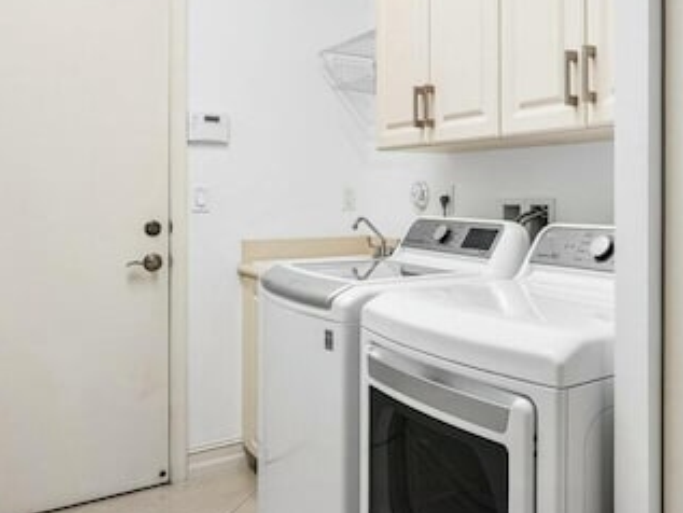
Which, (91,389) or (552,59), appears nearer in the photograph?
(552,59)

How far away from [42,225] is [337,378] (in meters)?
1.47

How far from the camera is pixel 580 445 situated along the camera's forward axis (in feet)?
3.50

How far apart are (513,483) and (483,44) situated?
126 centimetres

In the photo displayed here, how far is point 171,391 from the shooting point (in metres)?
2.86

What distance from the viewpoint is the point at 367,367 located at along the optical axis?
1532 mm

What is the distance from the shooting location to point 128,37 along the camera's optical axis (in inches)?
105

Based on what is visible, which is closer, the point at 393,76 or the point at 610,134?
the point at 610,134

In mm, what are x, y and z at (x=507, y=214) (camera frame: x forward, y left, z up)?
(2316, -589, 149)

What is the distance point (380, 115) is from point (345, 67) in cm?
76

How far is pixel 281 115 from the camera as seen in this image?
9.78ft

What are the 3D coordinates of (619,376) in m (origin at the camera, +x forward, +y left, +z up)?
(1.01, -0.43, -0.18)

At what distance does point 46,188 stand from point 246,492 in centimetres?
135

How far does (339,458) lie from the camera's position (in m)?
1.65

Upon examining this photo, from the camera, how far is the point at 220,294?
2.92m

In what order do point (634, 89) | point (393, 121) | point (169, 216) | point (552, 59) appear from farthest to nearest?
point (169, 216), point (393, 121), point (552, 59), point (634, 89)

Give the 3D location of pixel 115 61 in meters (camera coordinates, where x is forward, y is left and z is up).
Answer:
(2.64, 0.83, 0.74)

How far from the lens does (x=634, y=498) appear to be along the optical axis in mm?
988

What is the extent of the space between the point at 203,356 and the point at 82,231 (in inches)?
26.7

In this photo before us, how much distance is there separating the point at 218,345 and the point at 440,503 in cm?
170

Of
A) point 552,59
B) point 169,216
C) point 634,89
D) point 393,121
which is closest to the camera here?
point 634,89

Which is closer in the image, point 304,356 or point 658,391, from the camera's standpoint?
point 658,391

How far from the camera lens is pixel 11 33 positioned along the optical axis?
248 cm
